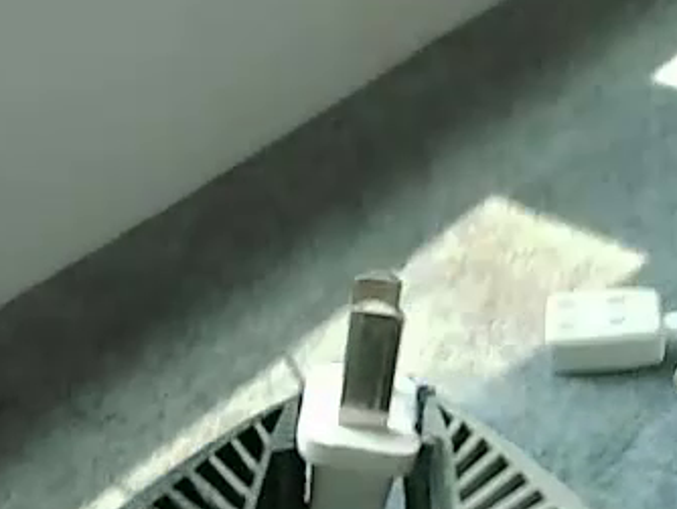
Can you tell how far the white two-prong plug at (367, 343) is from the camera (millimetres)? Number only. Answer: 119
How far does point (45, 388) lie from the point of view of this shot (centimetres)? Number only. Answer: 43.8
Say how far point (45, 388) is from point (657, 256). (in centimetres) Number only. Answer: 29.8
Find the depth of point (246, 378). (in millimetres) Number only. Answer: 420
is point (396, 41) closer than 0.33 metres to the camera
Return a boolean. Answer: false
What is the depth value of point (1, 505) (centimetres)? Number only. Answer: 39.0
